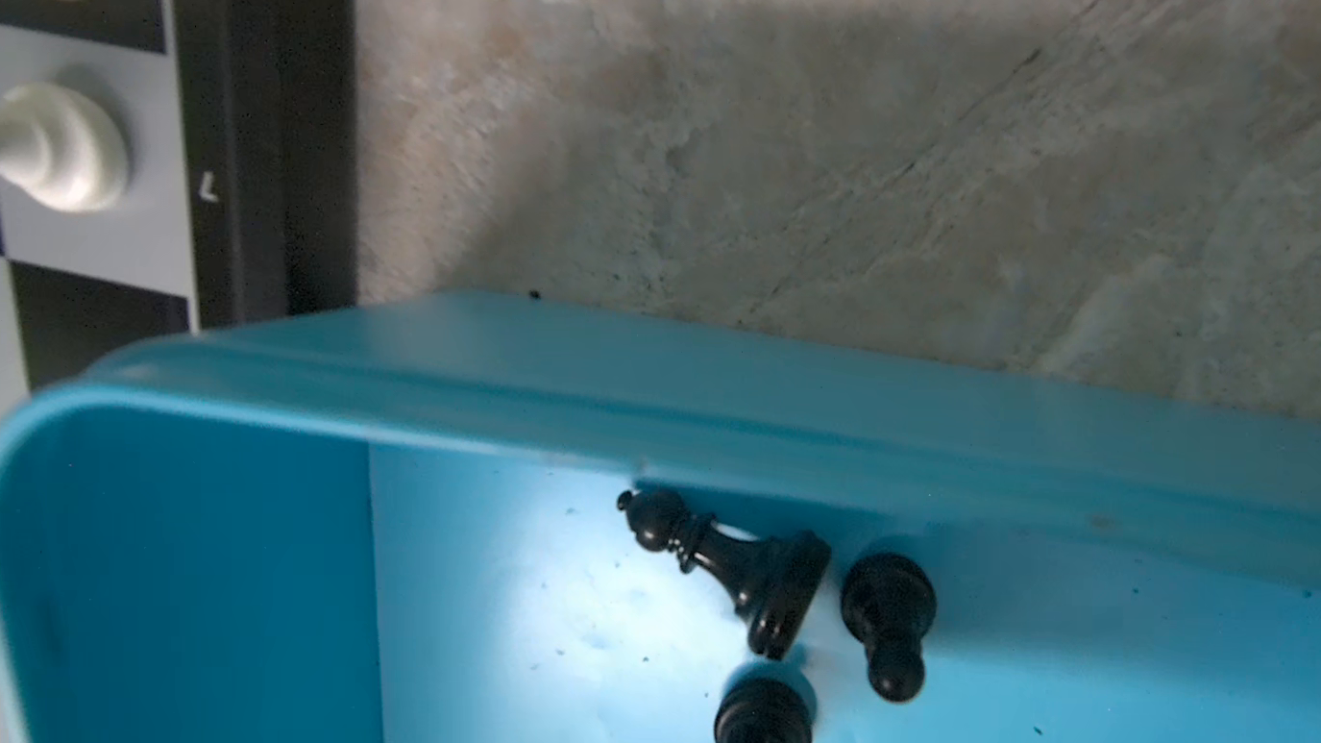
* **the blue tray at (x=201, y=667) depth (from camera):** 9 centimeters
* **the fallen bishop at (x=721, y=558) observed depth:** 10 centimeters
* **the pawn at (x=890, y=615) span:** 2 centimeters
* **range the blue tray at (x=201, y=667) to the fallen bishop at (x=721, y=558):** 7 centimeters
